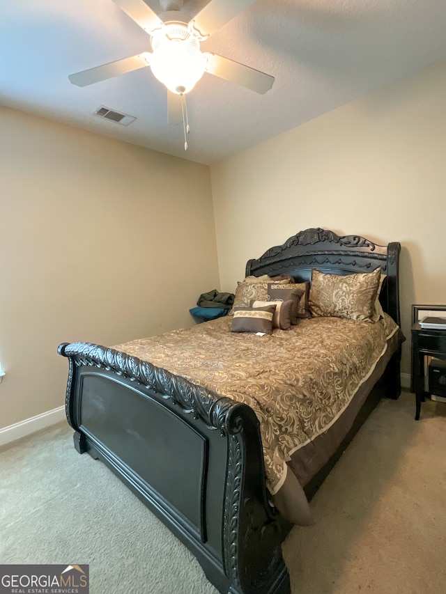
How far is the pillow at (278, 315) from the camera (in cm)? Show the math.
Opposite edges: (251, 307), (292, 307)
Actual span: about 33.9 cm
Apparent span = 292 - 251 = 41 px
Focal length: about 300 px
Distance = focal length * actual span / apparent span = 300 * 33.9 / 41 = 248.0 cm
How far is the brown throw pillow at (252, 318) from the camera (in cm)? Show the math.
Opposite edges: (232, 318), (273, 320)
Actual span: about 34.3 cm
Apparent span = sqrt((273 - 232)^2 + (320 - 318)^2) = 41 px
Distance = focal length * actual span / apparent span = 300 * 34.3 / 41 = 251.0 cm
